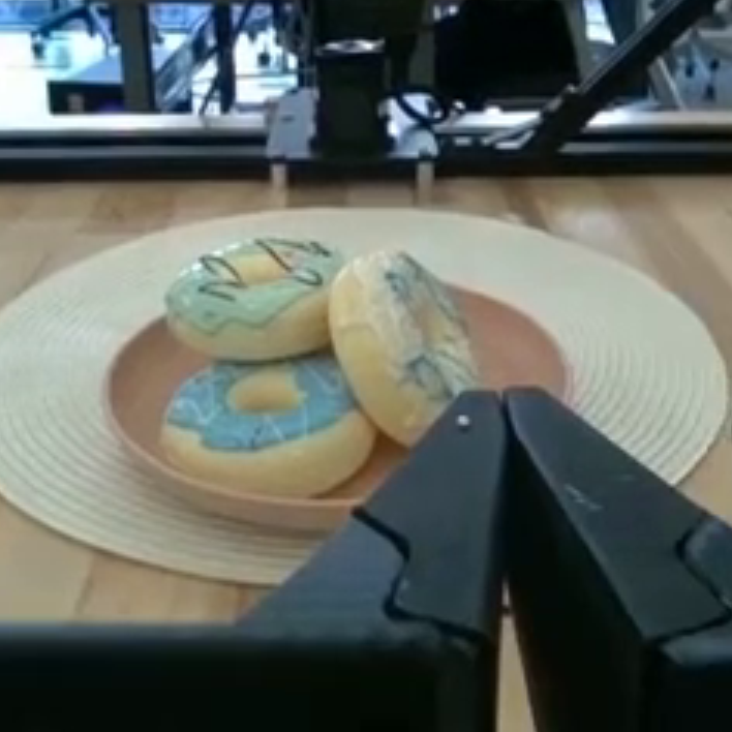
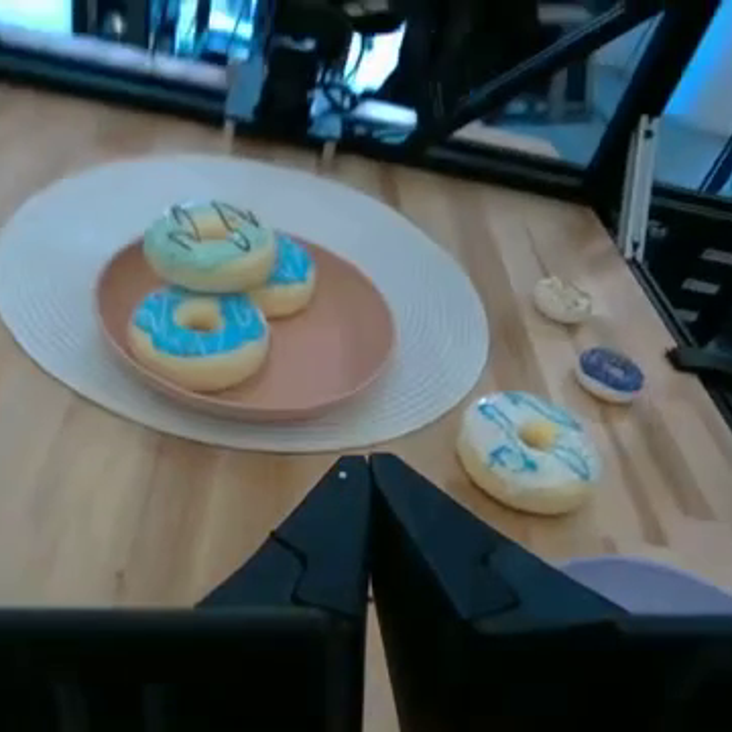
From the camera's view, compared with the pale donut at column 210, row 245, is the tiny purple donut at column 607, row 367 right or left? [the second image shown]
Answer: Right.
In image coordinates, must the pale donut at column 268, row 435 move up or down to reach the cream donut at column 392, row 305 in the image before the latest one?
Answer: Up.
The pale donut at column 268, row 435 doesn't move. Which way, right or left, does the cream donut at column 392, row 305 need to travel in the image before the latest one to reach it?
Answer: Left.
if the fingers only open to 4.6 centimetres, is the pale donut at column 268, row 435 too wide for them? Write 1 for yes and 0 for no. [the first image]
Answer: 1
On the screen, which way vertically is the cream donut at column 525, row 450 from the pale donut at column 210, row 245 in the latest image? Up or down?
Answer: Down.
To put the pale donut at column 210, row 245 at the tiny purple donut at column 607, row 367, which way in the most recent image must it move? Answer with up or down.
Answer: Down.
